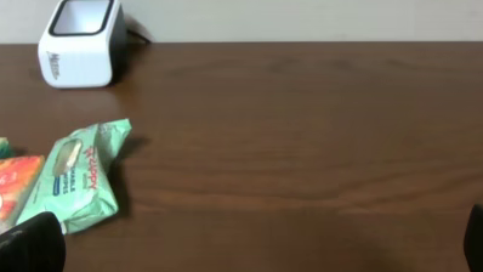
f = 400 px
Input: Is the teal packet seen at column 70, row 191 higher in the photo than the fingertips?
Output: yes
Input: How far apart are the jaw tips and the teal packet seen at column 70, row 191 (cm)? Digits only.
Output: 24.2
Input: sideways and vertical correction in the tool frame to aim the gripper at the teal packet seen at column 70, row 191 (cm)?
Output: 14.0 left / 11.0 down
